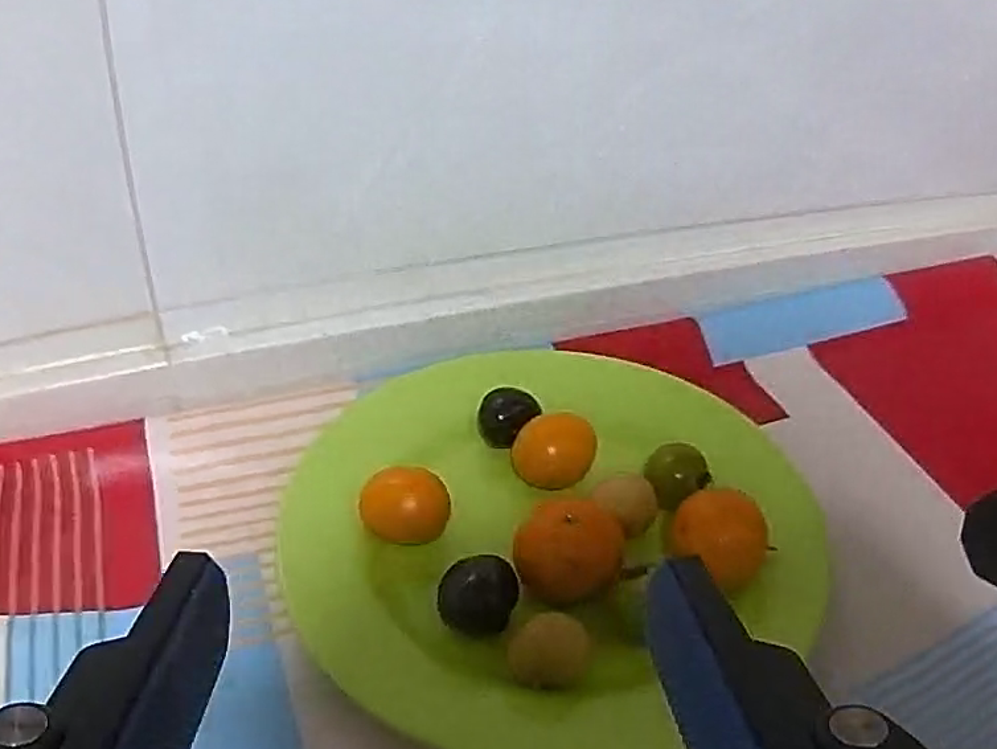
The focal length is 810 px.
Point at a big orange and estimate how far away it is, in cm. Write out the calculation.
Pixel: (567, 545)
Edges: (512, 551), (623, 551)
Size in pixels = 623 - 512 = 111 px
Physical size ~ 4.0 cm
Depth = focal length * physical size / size in pixels = 810 * 4.0 / 111 = 29.2 cm
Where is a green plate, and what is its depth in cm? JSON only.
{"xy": [355, 593], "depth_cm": 28.8}
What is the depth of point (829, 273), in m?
0.45
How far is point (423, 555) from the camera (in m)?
0.31
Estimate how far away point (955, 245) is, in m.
0.48
